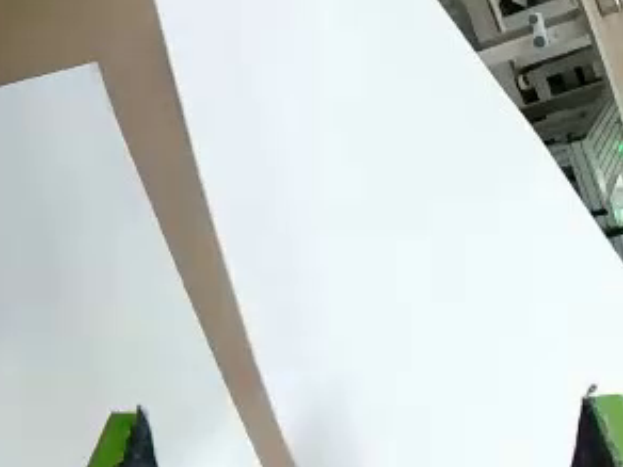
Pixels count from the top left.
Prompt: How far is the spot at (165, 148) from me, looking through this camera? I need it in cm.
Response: approximately 45.7 cm

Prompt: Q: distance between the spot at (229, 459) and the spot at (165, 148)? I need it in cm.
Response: approximately 19.0 cm

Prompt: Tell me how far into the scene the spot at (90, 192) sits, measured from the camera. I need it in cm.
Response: approximately 40.2 cm

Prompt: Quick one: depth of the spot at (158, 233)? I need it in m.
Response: approximately 0.438 m

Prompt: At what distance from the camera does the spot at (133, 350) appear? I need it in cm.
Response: approximately 40.5 cm

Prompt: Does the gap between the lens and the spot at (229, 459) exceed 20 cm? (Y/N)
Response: Y

